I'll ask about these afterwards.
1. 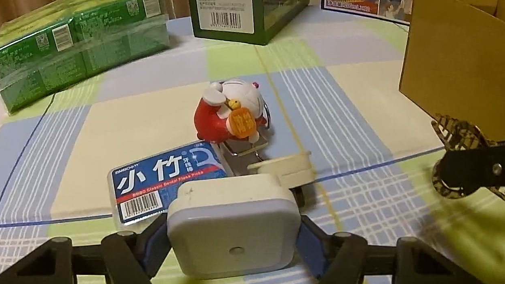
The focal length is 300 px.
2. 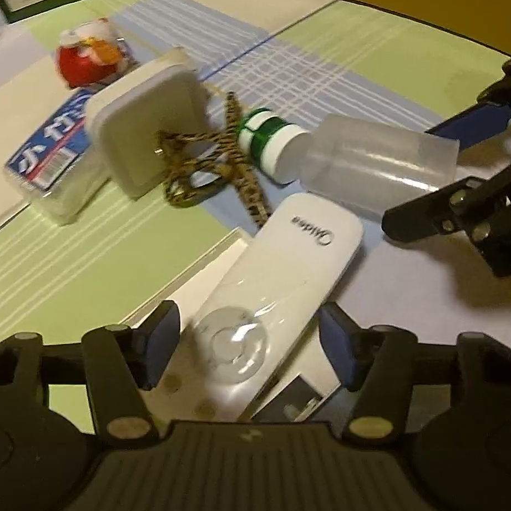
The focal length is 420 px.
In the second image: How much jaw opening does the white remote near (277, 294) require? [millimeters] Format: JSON {"answer_mm": 42}
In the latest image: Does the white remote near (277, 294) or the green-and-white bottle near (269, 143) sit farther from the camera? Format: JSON {"answer": "green-and-white bottle"}
